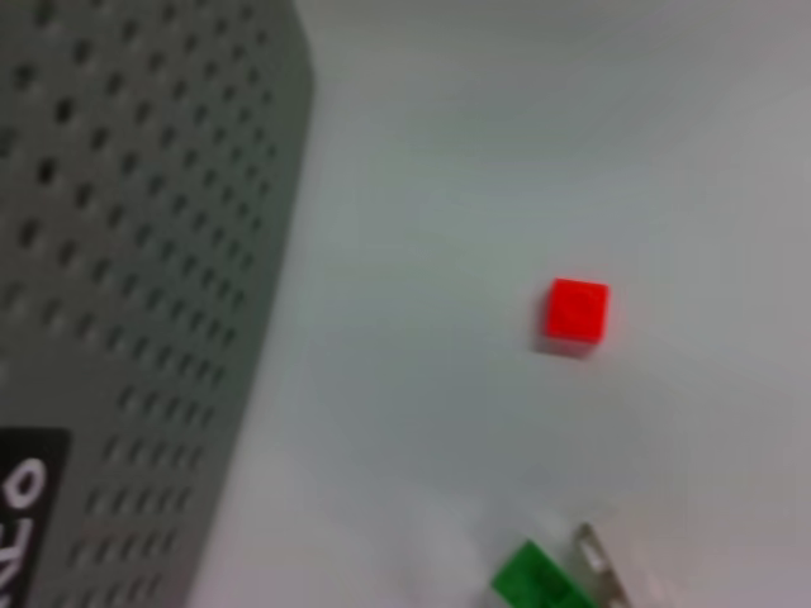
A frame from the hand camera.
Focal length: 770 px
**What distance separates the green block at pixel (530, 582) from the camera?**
8.0 inches.

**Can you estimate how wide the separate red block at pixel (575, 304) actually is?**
0.6 inches.

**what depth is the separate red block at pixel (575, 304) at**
8.5 inches.

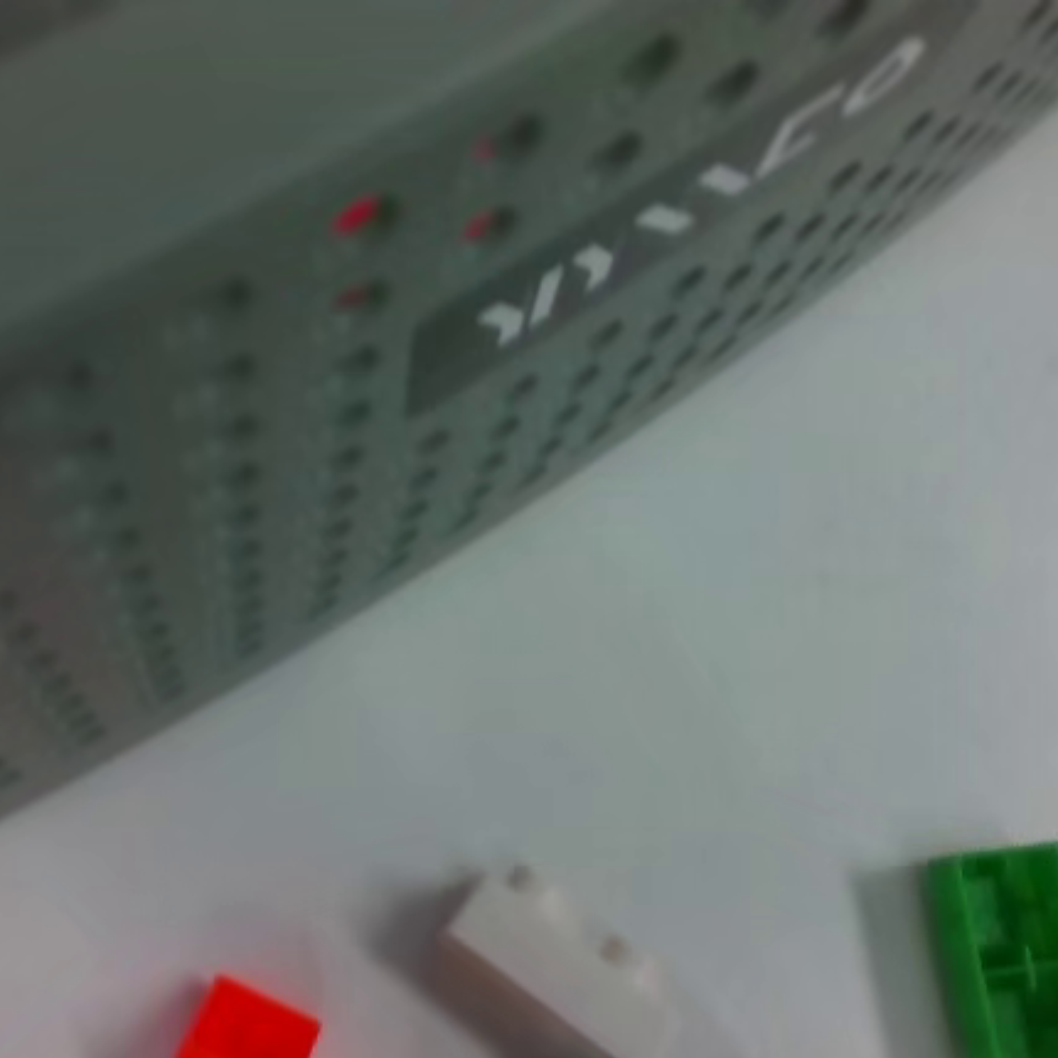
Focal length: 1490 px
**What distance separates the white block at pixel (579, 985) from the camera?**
7.7 inches.

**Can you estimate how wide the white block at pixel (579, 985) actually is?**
0.6 inches.

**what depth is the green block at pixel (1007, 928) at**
8.2 inches.

